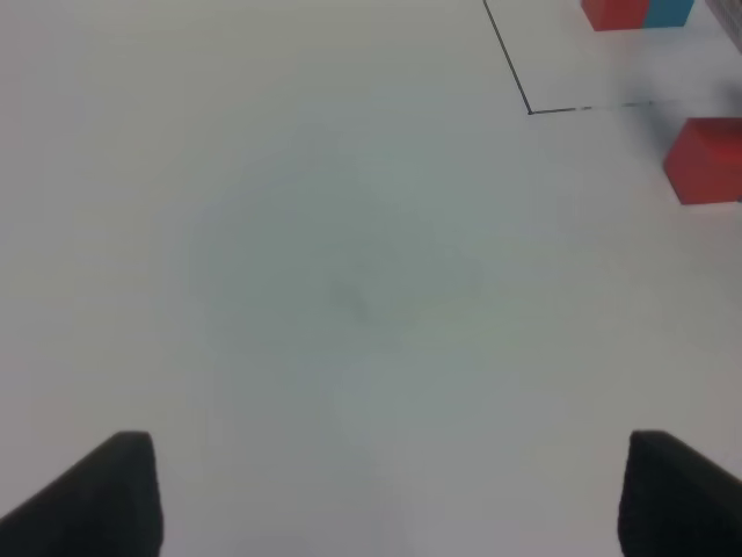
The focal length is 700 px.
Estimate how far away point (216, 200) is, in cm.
48.0
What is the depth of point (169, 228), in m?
0.465
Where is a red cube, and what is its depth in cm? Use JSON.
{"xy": [706, 161], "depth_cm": 45.7}
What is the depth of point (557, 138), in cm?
51.9
